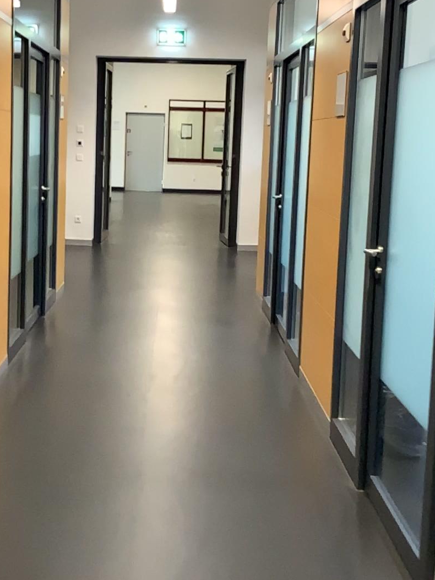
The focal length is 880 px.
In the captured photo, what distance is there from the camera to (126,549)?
10.3 feet

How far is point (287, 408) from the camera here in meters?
4.81

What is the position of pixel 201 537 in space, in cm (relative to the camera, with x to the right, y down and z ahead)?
(-6, 89, 327)

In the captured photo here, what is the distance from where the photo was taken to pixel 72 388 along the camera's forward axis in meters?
4.95

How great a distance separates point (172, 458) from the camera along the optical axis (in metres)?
4.02

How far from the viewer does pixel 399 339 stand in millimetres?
3292

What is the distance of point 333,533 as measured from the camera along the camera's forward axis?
11.1ft

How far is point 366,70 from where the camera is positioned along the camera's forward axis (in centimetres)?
382

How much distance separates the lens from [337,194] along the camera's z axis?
4.35m

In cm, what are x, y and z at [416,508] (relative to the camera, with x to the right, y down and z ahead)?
(62, 68, 287)

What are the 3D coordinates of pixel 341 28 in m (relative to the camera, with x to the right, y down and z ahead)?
(0.59, -1.24, 4.18)

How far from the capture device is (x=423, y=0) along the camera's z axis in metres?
3.06
